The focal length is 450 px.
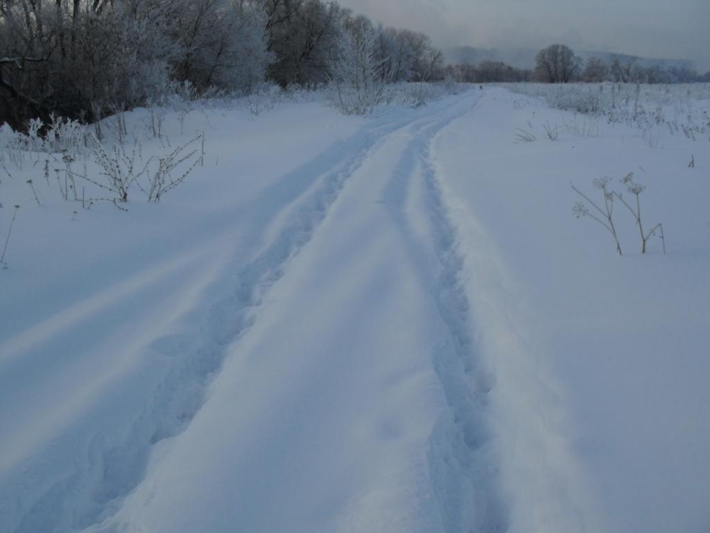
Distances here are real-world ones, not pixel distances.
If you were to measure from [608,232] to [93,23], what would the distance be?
13.7m

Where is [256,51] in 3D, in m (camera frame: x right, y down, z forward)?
(-4.11, -8.96, 18.66)

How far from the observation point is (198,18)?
16.8 metres

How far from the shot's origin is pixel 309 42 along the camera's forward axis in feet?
82.6

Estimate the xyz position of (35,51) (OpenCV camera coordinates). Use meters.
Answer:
(-8.54, -5.75, 11.96)

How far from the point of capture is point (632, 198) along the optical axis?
4562mm

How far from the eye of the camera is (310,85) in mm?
24703

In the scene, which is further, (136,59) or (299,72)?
(299,72)

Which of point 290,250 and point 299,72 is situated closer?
point 290,250

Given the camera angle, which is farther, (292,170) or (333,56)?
(333,56)

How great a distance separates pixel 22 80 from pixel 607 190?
44.9 ft

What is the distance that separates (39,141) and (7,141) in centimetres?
46

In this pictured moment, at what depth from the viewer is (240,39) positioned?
1795 centimetres

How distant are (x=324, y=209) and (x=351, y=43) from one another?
11.9 meters

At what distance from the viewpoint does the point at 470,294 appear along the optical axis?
3.31 m

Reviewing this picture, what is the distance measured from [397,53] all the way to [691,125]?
30732 millimetres

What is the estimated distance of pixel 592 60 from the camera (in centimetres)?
7488

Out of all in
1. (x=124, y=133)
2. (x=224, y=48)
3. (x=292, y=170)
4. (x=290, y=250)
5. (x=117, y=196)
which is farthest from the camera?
(x=224, y=48)

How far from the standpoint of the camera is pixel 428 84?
26844 millimetres

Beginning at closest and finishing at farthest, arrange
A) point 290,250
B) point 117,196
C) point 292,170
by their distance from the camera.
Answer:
point 290,250, point 117,196, point 292,170

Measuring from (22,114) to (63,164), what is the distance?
7.51 metres

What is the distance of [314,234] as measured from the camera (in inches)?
176

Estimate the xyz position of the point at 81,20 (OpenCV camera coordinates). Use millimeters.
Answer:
(-7543, -6778, 12359)
